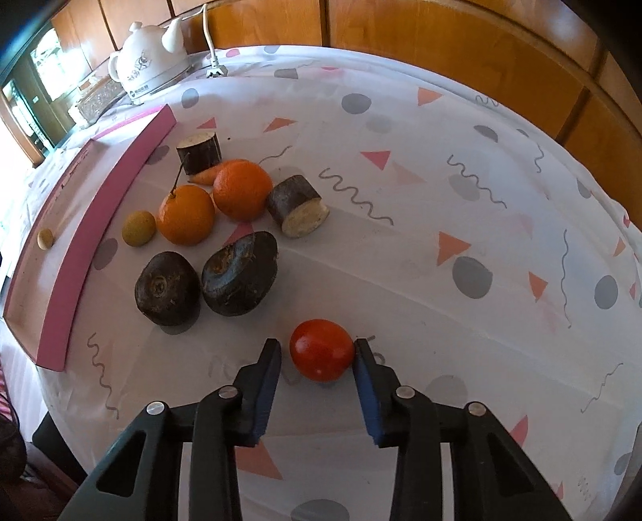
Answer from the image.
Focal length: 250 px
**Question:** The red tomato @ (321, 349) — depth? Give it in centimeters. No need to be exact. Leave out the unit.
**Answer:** 10

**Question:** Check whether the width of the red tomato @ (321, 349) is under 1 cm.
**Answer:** no

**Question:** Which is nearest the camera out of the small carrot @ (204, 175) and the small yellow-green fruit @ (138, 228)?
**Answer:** small yellow-green fruit

